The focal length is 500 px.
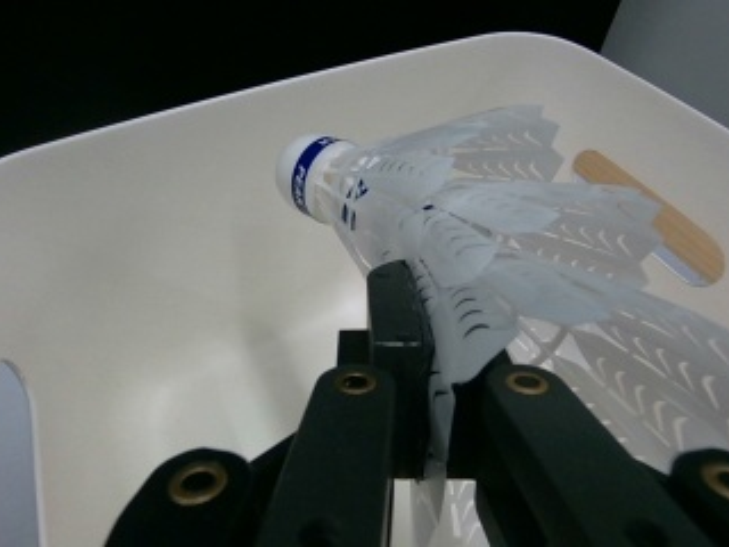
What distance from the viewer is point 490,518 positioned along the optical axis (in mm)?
69

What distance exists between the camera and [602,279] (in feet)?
0.412

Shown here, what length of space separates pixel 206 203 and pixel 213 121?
0.127ft

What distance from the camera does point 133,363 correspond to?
24.1 centimetres

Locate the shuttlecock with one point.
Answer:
[481, 242]

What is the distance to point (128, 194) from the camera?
0.195m

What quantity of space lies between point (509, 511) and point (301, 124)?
0.180 metres

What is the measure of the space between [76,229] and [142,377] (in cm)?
8.9

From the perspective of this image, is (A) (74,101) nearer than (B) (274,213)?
No

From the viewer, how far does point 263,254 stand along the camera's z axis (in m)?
0.250

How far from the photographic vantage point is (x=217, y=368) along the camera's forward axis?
266 mm

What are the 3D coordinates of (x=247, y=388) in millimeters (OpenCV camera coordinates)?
(-62, 61, 262)

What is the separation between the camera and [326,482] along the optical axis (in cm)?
5.3

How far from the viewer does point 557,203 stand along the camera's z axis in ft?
0.438

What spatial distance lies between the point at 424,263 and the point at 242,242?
16.0 cm

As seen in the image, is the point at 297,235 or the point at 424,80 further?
the point at 297,235

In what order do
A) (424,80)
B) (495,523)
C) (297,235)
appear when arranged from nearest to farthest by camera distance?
(495,523) < (424,80) < (297,235)

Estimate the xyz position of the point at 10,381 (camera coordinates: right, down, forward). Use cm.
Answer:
(-11.7, 3.6, 16.3)
